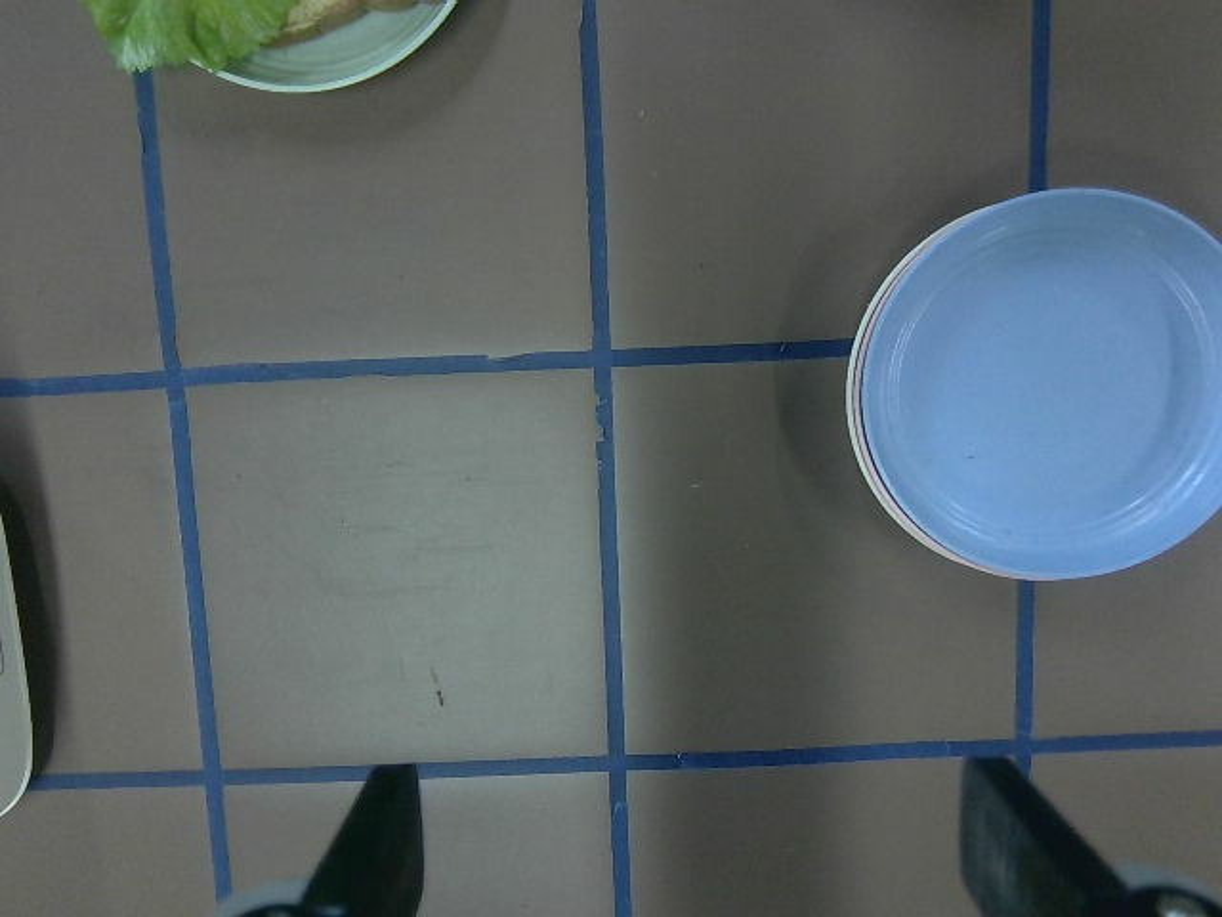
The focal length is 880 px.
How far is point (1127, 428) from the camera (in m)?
0.49
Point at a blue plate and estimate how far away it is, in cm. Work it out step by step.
Position in the image: (1041, 367)
Edge pixels: (1041, 193), (1041, 577)
Size in pixels = 577 - 193 = 384 px
Physical size: about 20.3 cm
Depth = focal length * physical size / size in pixels = 880 * 20.3 / 384 = 46.5 cm
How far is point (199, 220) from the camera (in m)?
0.49
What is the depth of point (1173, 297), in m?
0.47
